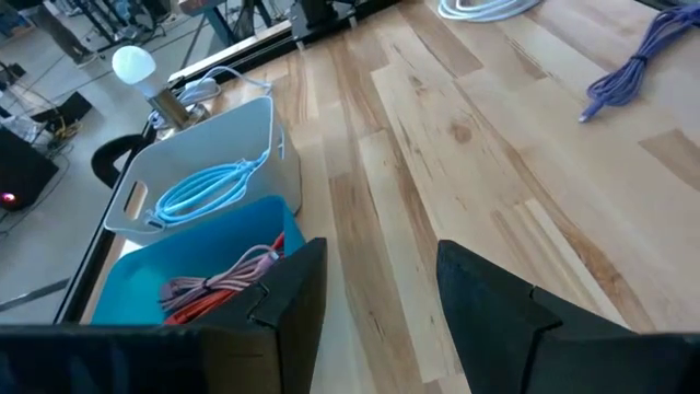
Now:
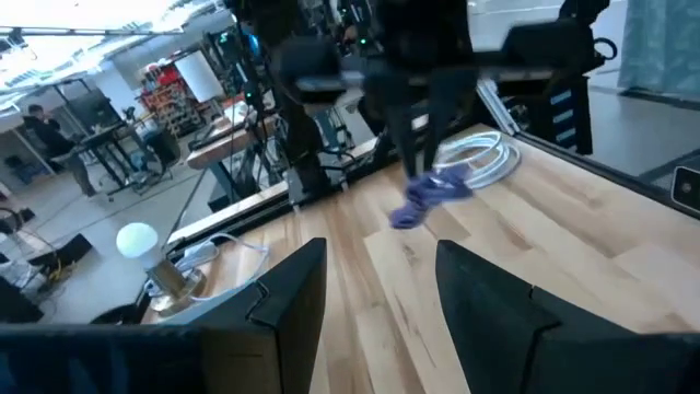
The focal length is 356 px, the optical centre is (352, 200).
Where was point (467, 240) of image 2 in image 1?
[479, 71]
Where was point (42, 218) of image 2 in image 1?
[34, 74]
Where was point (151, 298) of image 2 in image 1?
[156, 130]
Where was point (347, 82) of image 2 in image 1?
out of view
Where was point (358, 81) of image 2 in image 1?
out of view
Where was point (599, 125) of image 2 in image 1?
out of view
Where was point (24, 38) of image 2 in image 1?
out of view
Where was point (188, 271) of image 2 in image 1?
[191, 106]
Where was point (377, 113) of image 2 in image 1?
out of view
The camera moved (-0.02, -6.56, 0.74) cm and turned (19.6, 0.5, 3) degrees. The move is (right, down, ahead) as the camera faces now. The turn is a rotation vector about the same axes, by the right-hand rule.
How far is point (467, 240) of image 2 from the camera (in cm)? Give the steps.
Match in image 1: (479, 71)
Lens distortion: small
With the camera's turn undone = (479, 71) rotated by (-19.6, -0.5, -3) degrees = (464, 192)
Parallax in y = 192 - 240 = -48 px
Pixels from centre = 192 - 200 = -8 px
Depth = (focal length * move down - pixels from centre * move ahead) / parallax = (356 * (-6.56) - (-8) * 0.74) / (-48) = (-2335.36 - (-5.92)) / (-48) = -2329.44 / (-48) = 48.5 cm
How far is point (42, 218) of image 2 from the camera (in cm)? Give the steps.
Match in image 1: (34, 74)
Lens distortion: small
With the camera's turn undone = (34, 74) rotated by (-19.6, -0.5, -3) degrees = (42, 216)
Parallax in y = 216 - 218 = -2 px, too small to triangulate
Depth by eye: about 518.6 cm
